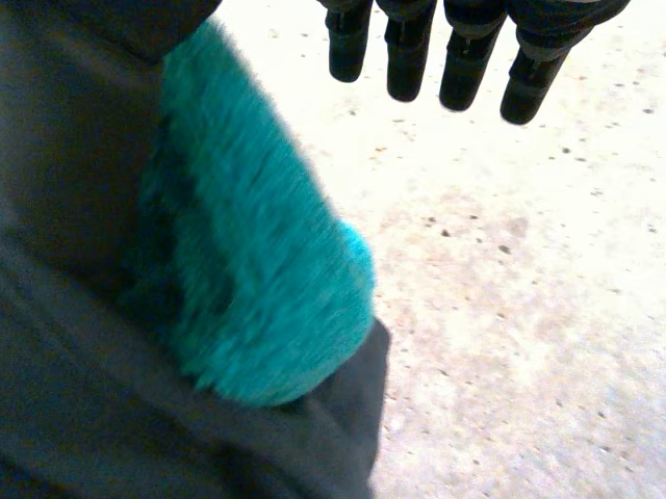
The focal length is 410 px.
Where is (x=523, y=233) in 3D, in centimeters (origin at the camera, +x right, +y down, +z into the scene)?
(23.7, -1.6, 49.8)

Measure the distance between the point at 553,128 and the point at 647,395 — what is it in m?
0.338

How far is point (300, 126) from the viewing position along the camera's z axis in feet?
1.721

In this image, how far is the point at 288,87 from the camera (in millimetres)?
528

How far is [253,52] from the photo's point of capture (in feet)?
1.749

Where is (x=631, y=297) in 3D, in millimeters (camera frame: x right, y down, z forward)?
(361, 62, 485)

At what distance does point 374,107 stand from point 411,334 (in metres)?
0.287

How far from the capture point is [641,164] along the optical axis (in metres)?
0.492

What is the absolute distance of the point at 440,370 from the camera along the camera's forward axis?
498mm

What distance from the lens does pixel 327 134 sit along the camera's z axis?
1.711 feet

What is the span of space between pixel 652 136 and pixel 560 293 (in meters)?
0.222

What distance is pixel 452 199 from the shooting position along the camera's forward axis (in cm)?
50.7

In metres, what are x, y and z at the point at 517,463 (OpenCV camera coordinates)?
(0.225, 0.260, 0.486)

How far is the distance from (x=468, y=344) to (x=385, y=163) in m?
0.245

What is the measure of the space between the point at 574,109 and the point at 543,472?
1.448 feet

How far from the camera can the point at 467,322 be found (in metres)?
0.498

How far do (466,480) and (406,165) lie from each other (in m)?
0.390

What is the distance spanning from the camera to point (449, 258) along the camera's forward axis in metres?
0.504
